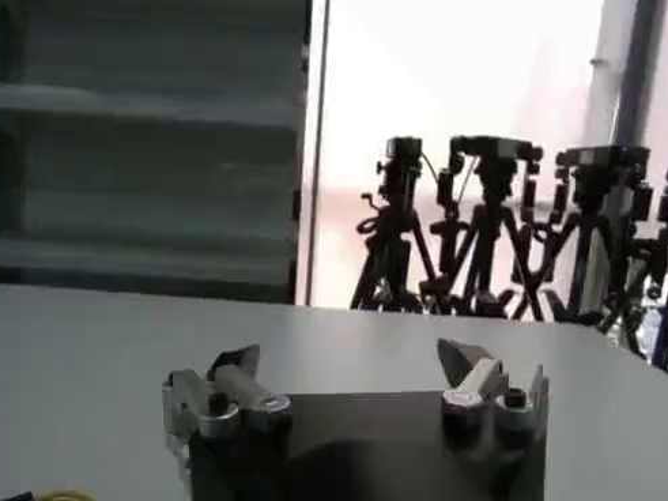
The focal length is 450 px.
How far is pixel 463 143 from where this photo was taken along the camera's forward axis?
1.15m

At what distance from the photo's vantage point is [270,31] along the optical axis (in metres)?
1.35

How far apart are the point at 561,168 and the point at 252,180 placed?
92.9 centimetres

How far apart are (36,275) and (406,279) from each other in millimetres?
1133

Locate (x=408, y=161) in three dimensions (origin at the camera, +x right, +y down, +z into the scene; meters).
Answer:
(0.176, -0.208, 1.057)

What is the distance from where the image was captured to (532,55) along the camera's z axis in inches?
60.87

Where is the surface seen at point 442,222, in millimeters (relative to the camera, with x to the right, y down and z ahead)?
(275, -70, 1137)

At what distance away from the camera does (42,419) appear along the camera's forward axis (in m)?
0.29

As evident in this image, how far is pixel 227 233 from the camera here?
4.606ft

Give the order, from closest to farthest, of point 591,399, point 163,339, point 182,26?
point 591,399 < point 163,339 < point 182,26

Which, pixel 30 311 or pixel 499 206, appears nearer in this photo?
pixel 30 311

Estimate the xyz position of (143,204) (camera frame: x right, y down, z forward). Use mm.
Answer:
(-587, -140, 1399)

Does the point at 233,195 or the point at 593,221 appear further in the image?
the point at 233,195

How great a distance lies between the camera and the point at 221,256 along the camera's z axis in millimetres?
1152

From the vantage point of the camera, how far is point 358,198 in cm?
153.4

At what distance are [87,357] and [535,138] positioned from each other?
160.3 centimetres

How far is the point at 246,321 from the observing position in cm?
50.2

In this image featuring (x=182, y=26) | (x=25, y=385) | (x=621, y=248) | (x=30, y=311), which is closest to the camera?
(x=25, y=385)

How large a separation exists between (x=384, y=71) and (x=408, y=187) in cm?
66.8

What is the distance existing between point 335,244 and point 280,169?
1.067ft

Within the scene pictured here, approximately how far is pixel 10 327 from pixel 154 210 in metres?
1.01

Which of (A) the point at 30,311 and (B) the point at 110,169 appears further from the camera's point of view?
(B) the point at 110,169

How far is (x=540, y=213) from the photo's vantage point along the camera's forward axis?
150.3 cm
